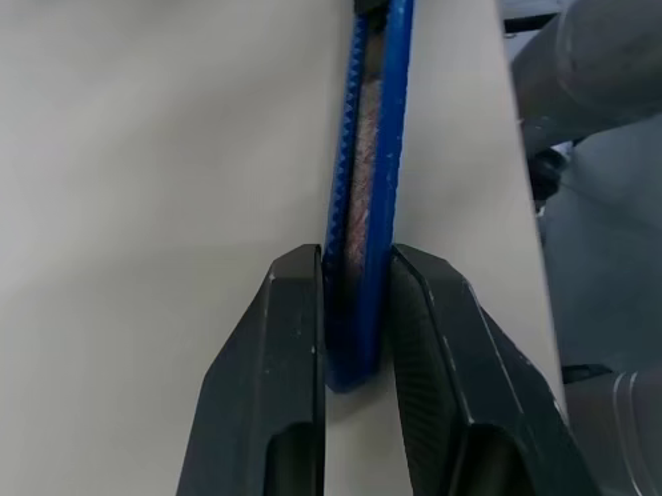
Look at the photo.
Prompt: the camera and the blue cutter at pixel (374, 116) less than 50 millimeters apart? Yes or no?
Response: no

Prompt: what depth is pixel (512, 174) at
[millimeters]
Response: 98

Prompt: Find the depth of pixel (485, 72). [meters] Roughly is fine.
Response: 0.11

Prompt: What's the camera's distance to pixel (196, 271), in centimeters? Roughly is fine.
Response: 10

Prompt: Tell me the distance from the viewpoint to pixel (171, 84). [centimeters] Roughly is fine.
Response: 11

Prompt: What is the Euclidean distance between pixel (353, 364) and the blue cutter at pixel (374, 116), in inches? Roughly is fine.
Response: 2

